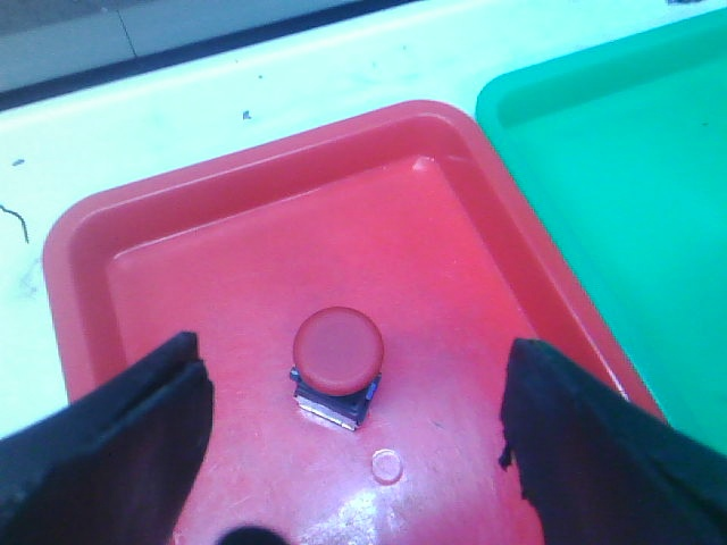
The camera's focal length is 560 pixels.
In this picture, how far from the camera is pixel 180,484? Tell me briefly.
The range from the camera to pixel 180,484 is 9.4 centimetres.
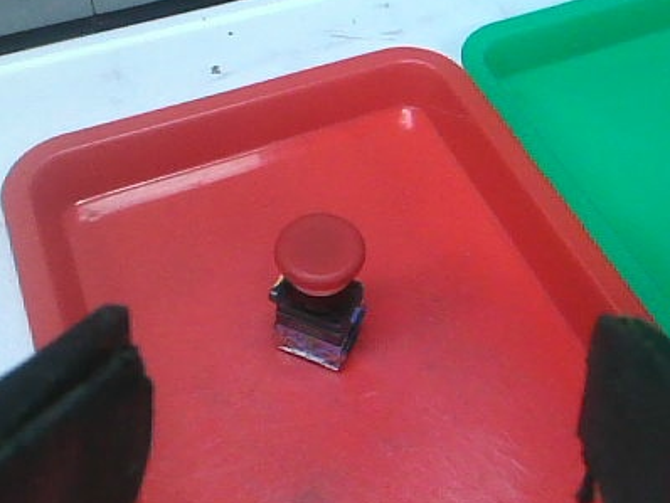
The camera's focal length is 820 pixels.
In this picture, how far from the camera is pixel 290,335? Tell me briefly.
The range from the camera to pixel 290,335 is 38.5 centimetres.
